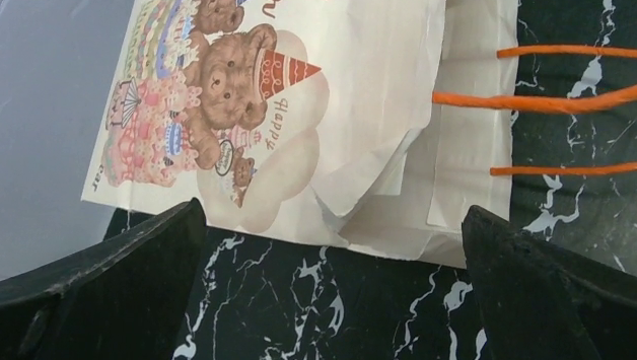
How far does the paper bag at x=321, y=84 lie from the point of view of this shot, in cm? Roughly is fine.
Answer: approximately 21 cm
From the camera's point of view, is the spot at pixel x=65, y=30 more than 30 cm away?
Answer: yes
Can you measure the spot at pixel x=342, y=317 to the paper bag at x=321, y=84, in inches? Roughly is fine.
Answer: approximately 7 in
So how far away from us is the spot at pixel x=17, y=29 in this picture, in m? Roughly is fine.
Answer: approximately 0.38 m
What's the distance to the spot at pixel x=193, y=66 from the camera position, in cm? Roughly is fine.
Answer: approximately 26 cm
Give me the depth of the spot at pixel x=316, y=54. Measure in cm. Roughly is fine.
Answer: approximately 21 cm
